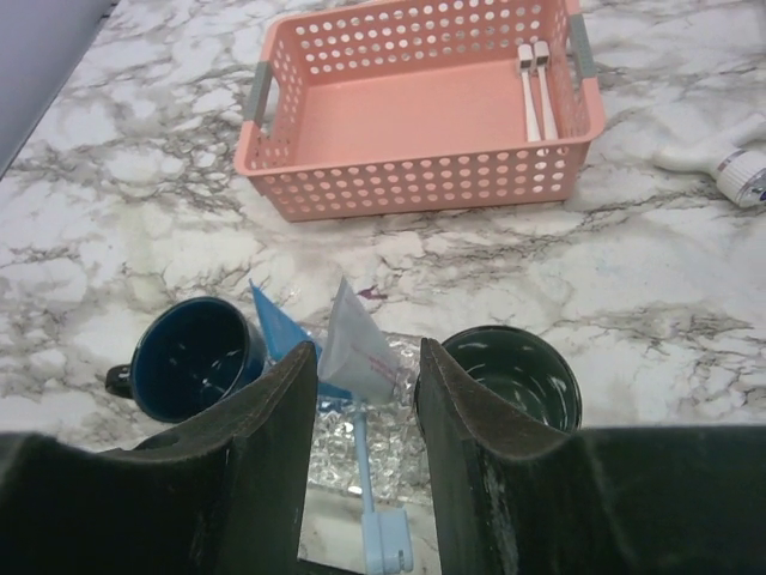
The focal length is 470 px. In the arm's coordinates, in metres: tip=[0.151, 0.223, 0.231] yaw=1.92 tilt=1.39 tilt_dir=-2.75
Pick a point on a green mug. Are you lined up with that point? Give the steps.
Green mug: pixel (509, 359)
Spot straight below the gripper: (447, 464)
Error right in the picture ~ 0.050 m
Error up in the picture ~ 0.051 m
Picture right, in the arm's axes = (cos(yaw), sin(yaw)) = (cos(1.92), sin(1.92)) = (-0.342, 0.940)
Picture up, in the arm's axes = (-sin(yaw), cos(yaw)) = (-0.940, -0.342)
Move = error right * picture right + error up * picture up = 0.050 * (-0.342, 0.940) + 0.051 * (-0.940, -0.342) = (-0.065, 0.030) m
Goal = tip + move = (0.151, 0.223) + (-0.065, 0.030) = (0.086, 0.253) m
Length of the move = sqrt((-0.065)**2 + 0.030**2) = 0.072 m
Lined up (within 0.02 m)? 0.072 >= 0.02, so no
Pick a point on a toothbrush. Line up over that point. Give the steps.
Toothbrush: pixel (541, 47)
Spot straight below the gripper: (447, 464)
Error right in the picture ~ 0.128 m
Error up in the picture ~ 0.390 m
Picture right, in the arm's axes = (cos(yaw), sin(yaw)) = (cos(1.92), sin(1.92)) = (-0.342, 0.940)
Picture up, in the arm's axes = (-sin(yaw), cos(yaw)) = (-0.940, -0.342)
Move = error right * picture right + error up * picture up = 0.128 * (-0.342, 0.940) + 0.390 * (-0.940, -0.342) = (-0.410, -0.013) m
Goal = tip + move = (0.151, 0.223) + (-0.410, -0.013) = (-0.259, 0.210) m
Length of the move = sqrt((-0.410)**2 + (-0.013)**2) = 0.410 m
Lined up already (within 0.02 m)? 0.410 >= 0.02, so no
